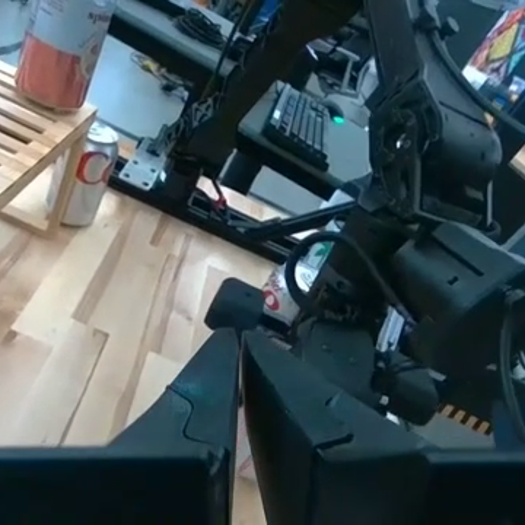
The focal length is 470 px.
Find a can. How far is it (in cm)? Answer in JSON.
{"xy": [67, 26], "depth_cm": 38.6}
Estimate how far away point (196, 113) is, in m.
0.644
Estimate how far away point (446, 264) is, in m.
0.278
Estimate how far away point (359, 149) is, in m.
1.225
